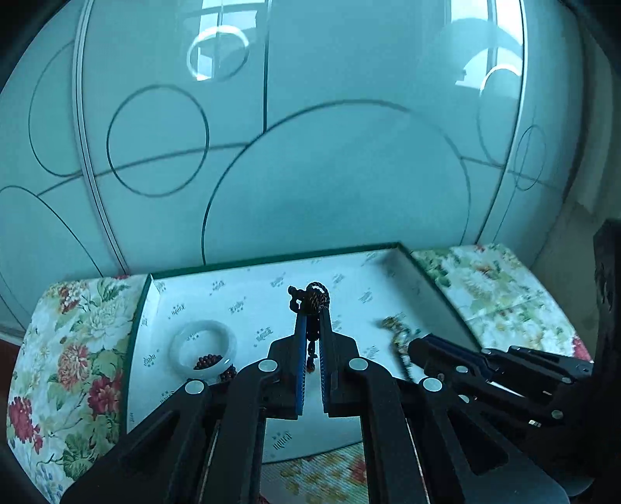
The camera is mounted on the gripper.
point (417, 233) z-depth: 399 mm.
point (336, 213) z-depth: 341 mm.
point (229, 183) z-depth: 279 mm.
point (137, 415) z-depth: 129 mm.
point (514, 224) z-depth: 521 mm.
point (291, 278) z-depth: 293 mm.
